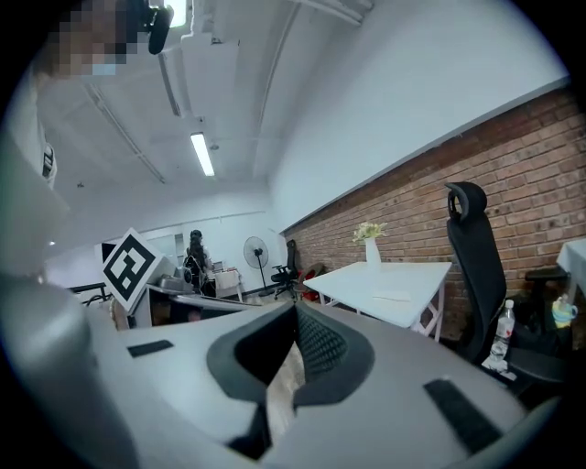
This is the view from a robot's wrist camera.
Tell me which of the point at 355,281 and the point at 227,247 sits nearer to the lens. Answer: the point at 355,281
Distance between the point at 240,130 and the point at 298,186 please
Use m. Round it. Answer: 1.6 m
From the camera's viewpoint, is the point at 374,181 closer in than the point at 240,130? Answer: yes
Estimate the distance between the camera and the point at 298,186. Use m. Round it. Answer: 2.1 m
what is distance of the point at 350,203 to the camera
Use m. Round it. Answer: 1.4 m
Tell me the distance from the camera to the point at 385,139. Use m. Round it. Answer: 0.8 m
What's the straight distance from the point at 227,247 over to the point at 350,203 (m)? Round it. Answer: 3.0 m
